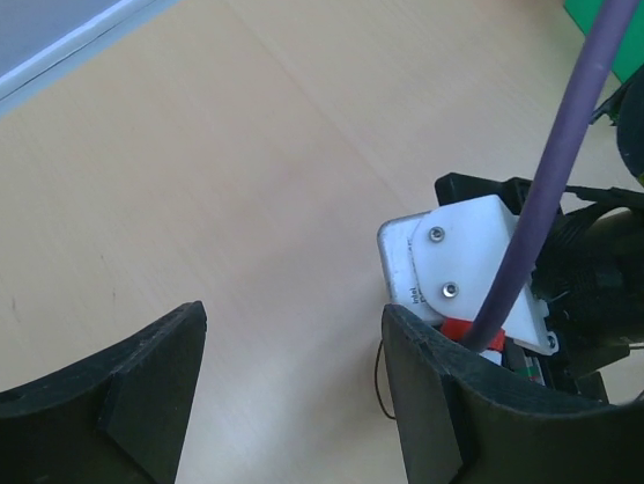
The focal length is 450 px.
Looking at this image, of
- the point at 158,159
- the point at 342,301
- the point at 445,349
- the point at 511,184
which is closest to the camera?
the point at 445,349

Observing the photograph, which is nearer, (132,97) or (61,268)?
(61,268)

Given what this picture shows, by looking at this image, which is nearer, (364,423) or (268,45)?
(364,423)

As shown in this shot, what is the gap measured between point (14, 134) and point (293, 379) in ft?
1.024

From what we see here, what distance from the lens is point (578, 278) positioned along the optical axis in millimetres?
172

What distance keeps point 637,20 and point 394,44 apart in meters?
0.172

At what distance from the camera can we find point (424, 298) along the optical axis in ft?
0.491

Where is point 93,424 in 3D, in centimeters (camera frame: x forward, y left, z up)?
(7.3, 3.9, -3.1)

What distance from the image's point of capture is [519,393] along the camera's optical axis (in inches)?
2.96

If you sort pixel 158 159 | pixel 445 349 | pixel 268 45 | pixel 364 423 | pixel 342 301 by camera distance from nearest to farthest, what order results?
1. pixel 445 349
2. pixel 364 423
3. pixel 342 301
4. pixel 158 159
5. pixel 268 45

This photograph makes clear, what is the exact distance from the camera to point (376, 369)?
311 millimetres

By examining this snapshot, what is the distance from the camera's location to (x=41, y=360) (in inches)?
12.68

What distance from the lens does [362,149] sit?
0.359 metres

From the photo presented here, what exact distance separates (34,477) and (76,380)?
2.6 centimetres

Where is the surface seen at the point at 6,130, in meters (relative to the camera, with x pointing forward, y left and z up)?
(0.380, 0.270, 0.095)

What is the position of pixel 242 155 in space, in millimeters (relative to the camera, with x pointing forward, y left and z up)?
(363, 64, 68)

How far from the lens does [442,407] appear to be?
0.085 metres

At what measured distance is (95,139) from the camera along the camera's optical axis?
37.3 cm

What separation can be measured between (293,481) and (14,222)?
29.4cm

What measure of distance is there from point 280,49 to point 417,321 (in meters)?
0.331

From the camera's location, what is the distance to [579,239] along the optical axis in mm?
176

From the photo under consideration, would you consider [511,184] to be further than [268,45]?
No

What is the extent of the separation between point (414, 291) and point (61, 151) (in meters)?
0.343
